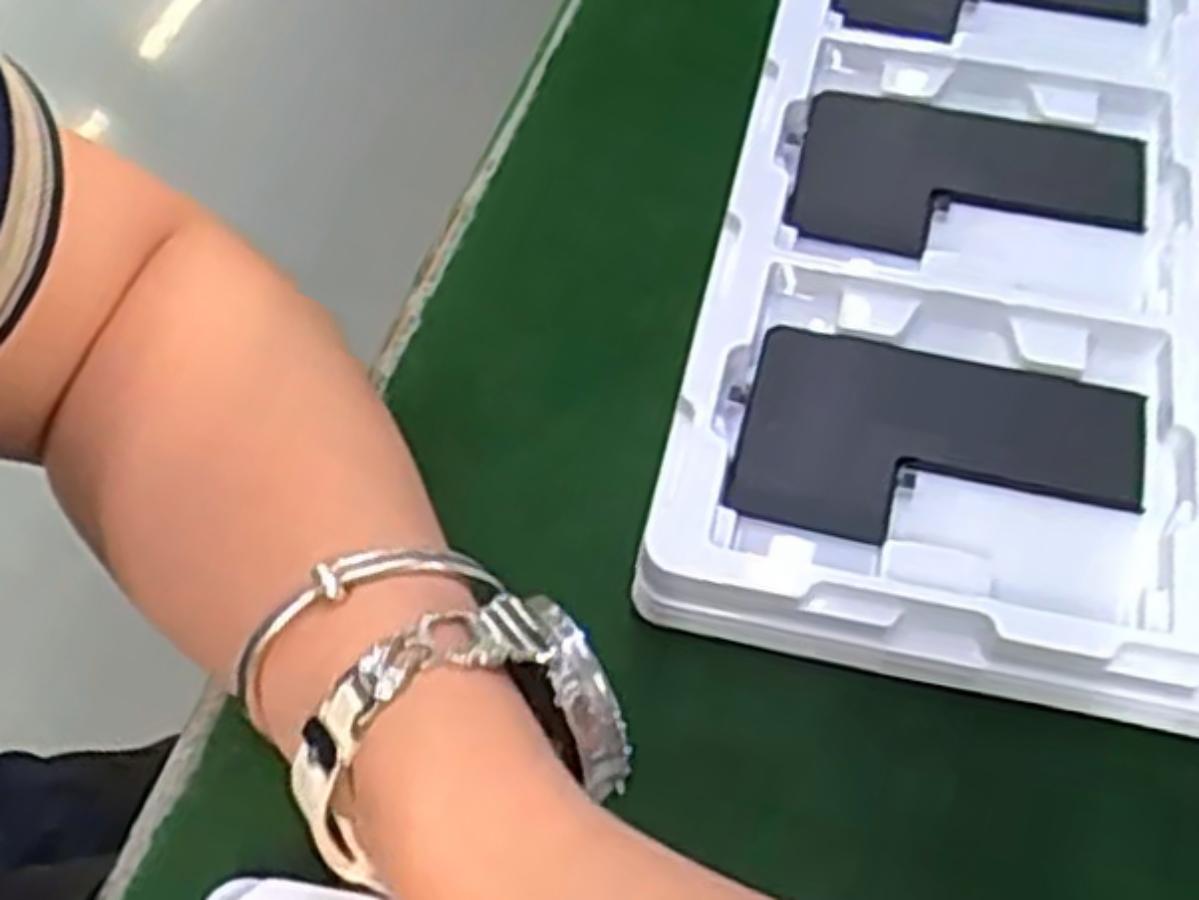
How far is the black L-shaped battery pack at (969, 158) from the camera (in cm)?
39.9
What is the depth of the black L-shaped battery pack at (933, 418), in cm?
34.7
